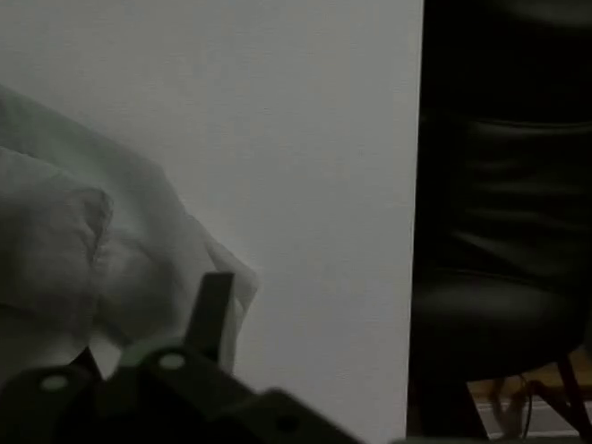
Point to a black chair. Answer: (511,229)
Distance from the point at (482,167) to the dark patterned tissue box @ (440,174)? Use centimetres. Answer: Dark patterned tissue box not visible.
